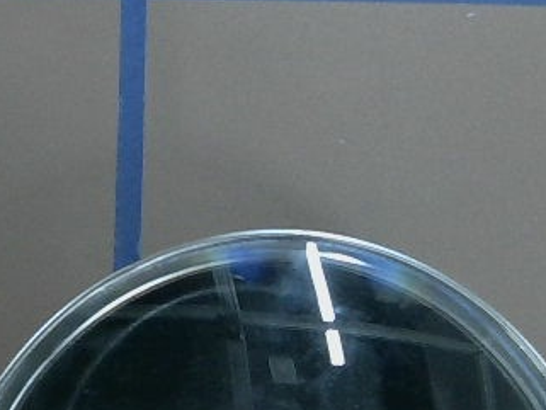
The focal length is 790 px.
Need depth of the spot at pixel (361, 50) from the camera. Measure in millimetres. 312 millimetres
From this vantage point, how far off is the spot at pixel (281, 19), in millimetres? 310 millimetres
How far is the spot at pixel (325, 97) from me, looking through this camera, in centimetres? 30.9 centimetres
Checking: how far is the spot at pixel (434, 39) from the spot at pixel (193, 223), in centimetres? 11.9 centimetres
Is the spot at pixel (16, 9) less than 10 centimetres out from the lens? no
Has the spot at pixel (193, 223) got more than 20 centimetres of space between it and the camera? yes
